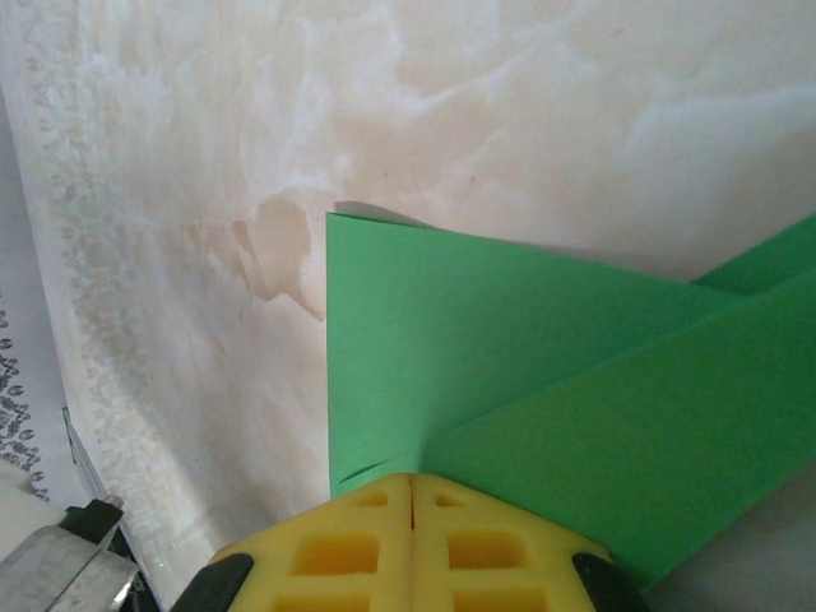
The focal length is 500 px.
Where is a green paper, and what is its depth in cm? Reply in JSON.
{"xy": [650, 449], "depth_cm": 6.0}
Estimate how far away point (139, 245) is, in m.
0.212
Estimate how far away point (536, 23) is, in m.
0.061
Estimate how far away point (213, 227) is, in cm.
14.8
